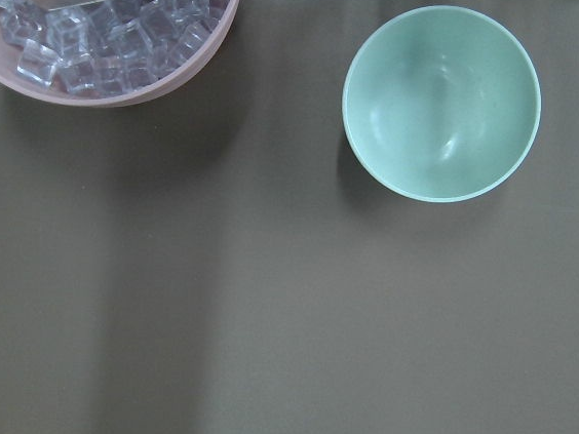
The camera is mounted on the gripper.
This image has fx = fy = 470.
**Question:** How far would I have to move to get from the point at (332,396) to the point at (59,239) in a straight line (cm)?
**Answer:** A string stretched from the point at (332,396) to the point at (59,239) would measure 25.7cm.

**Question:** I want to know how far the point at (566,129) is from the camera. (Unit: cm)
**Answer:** The distance between the lens and the point at (566,129) is 38.5cm.

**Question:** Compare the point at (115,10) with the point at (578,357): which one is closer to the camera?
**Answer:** Of the point at (115,10) and the point at (578,357), the one in front from the camera's view is the point at (115,10).

